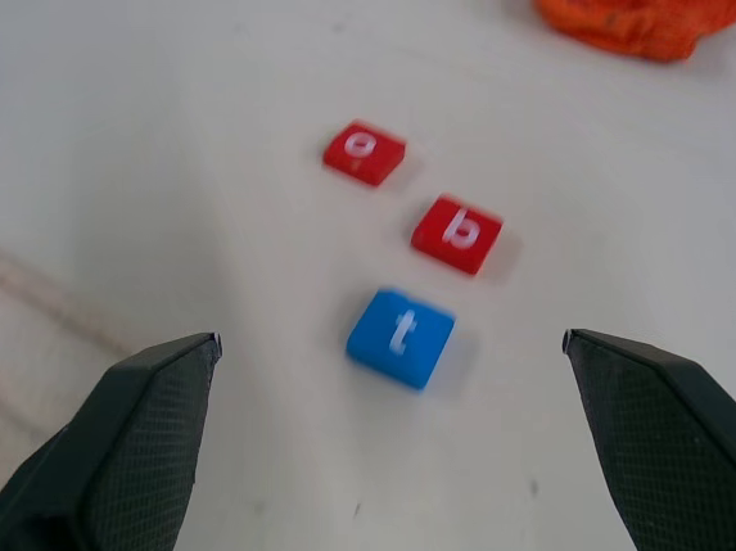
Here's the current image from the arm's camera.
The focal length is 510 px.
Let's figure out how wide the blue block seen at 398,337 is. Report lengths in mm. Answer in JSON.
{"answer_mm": 33}
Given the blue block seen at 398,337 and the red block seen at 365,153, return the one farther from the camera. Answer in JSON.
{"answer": "red block"}
